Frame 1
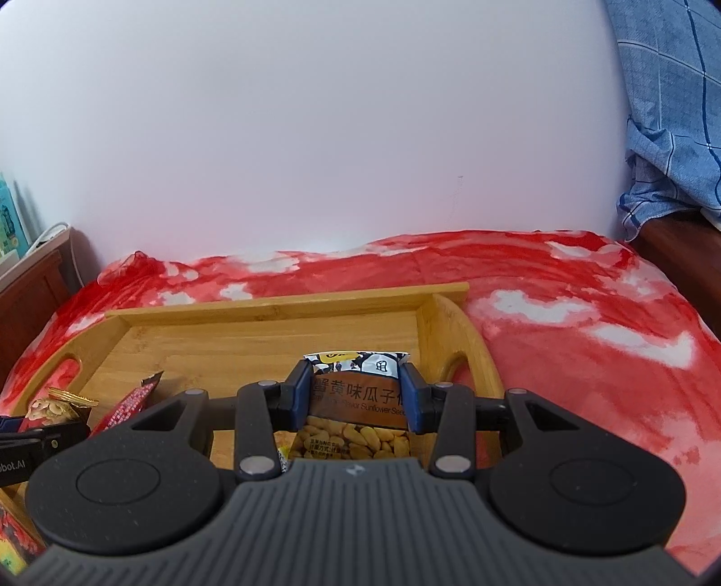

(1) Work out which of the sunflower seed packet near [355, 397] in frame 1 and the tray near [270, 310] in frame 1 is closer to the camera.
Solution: sunflower seed packet
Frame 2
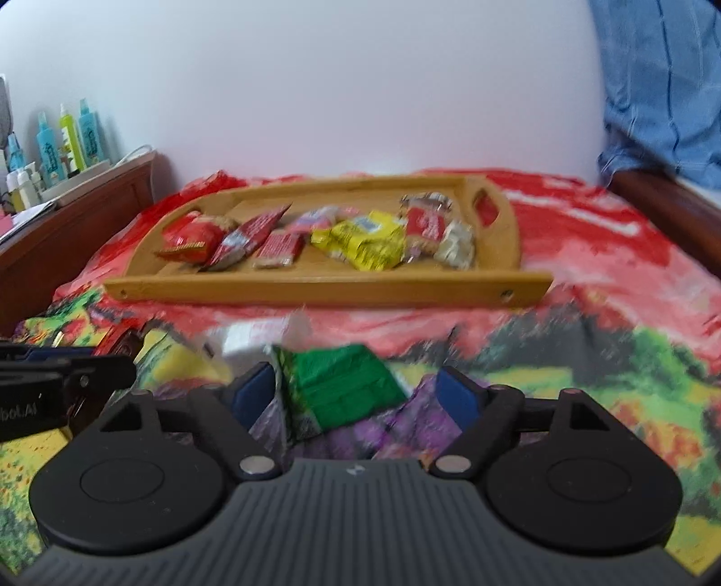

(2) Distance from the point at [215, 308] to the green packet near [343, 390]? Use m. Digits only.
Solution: 0.146
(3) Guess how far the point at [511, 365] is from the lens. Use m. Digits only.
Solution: 0.172
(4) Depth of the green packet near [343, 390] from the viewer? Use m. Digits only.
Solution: 0.149
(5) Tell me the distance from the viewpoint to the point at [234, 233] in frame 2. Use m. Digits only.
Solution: 0.301
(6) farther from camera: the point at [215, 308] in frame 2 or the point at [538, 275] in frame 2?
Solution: point at [215, 308] in frame 2
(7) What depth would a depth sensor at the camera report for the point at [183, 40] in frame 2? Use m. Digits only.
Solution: 0.499
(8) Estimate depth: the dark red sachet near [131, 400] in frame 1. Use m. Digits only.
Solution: 0.187
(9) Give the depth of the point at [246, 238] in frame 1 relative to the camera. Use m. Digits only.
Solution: 0.484
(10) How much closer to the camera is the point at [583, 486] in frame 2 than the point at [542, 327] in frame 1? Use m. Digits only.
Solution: 0.191
